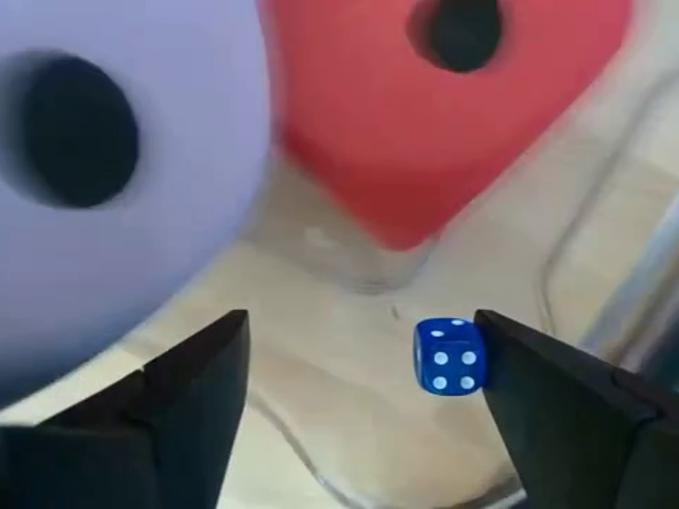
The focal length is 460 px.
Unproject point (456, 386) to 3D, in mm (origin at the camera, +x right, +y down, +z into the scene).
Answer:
(24, 28, 96)

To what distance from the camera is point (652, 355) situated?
19.9 cm

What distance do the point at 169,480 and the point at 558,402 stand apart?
0.062 meters

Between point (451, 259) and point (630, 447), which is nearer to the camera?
point (630, 447)

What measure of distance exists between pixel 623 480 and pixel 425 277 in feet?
0.445

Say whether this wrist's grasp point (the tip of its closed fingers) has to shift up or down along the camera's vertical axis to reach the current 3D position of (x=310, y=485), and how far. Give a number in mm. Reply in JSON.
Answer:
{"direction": "down", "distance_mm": 95}

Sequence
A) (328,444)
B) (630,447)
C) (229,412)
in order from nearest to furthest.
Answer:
(630,447) < (229,412) < (328,444)

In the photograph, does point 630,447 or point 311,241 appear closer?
point 630,447

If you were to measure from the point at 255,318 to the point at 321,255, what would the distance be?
4.2 centimetres

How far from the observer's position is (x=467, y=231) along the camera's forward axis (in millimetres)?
192

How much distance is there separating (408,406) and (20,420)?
0.619ft

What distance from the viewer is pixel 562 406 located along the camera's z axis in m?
0.076

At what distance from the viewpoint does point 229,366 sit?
0.087 metres

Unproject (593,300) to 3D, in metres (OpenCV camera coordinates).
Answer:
(0.109, 0.020, 0.199)

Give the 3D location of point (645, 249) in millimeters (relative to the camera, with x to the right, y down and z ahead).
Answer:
(127, -2, 193)

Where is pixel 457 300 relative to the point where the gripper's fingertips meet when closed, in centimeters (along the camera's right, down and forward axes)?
(4.4, 0.1, 9.0)

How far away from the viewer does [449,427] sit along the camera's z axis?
0.215 metres

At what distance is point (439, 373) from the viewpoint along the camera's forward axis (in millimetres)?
95

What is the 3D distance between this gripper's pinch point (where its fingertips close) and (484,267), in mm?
103

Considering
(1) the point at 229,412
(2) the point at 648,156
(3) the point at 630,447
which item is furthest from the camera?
(2) the point at 648,156

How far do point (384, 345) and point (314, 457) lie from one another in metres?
0.067

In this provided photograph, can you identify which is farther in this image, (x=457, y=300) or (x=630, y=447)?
(x=457, y=300)

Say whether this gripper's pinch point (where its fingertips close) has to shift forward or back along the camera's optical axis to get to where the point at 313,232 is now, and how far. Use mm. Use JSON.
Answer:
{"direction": "forward", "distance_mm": 84}

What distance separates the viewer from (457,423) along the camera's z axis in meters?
0.214

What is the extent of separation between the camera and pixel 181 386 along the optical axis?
0.220 ft

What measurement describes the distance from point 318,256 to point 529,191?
3.54 inches

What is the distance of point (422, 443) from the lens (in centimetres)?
21.7
